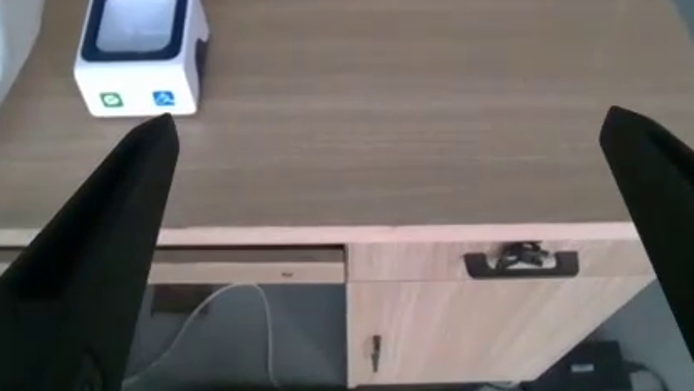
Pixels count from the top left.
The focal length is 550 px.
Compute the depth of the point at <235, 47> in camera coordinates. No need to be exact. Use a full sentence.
The estimated depth of the point at <235, 47> from the camera is 53 centimeters.

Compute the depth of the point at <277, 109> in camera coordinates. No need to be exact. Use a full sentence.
The estimated depth of the point at <277, 109> from the camera is 49 centimeters.

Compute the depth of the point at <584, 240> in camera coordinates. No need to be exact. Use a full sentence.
The estimated depth of the point at <584, 240> from the camera is 51 centimeters.

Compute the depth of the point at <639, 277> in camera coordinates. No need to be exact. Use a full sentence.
The estimated depth of the point at <639, 277> from the camera is 59 centimeters.

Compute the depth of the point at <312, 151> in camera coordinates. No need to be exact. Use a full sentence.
The estimated depth of the point at <312, 151> from the camera is 47 centimeters.

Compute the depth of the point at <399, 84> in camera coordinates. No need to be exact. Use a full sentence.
The estimated depth of the point at <399, 84> from the camera is 51 centimeters.

